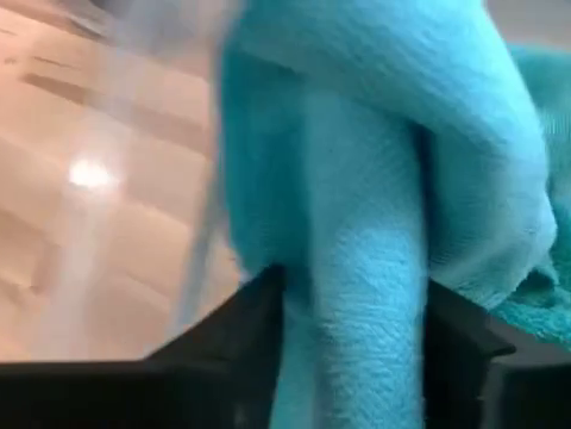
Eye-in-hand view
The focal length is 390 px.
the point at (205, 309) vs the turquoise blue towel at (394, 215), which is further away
The point at (205, 309), it's more distant.
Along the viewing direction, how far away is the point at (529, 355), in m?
0.058 m.
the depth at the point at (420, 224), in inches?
Approximately 3.2 in.
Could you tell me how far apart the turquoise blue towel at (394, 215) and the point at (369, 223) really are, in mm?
Just about 5 mm.
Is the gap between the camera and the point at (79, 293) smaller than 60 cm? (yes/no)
Yes
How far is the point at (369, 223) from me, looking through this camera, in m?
About 0.076 m.
